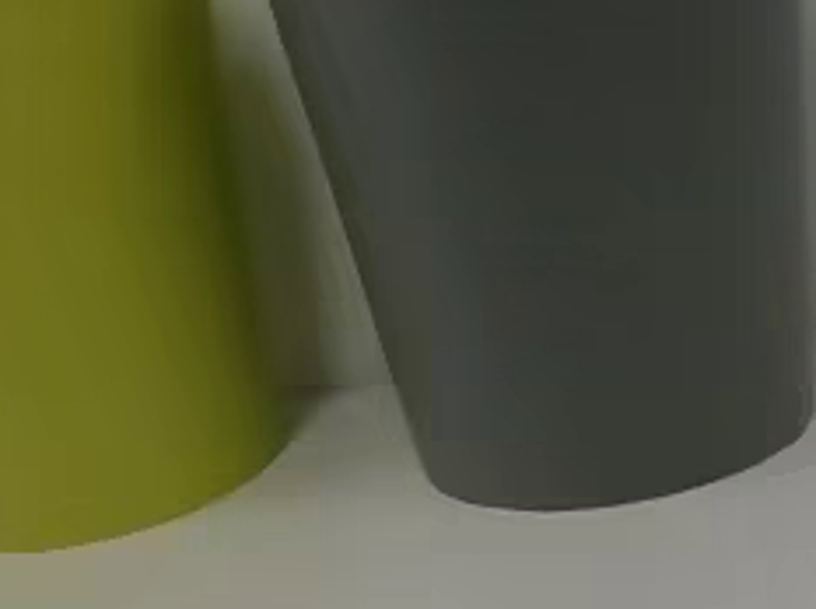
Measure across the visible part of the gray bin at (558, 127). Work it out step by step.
Physical span ≈ 16.2 cm
Edges: (343, 209), (800, 106)
Apparent span = √((800 - 343)² + (209 - 106)²) = 468 px
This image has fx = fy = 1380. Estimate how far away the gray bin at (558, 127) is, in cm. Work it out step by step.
Depth = focal length · physical span / apparent span = 1380 · 16.2 / 468 = 47.8 cm
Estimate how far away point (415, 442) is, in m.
0.603
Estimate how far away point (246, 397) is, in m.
0.600
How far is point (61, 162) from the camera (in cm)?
51.8
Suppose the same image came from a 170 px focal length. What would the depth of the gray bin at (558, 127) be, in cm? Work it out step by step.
Depth = focal length · physical span / apparent span = 170 · 16.2 / 468 = 5.9 cm
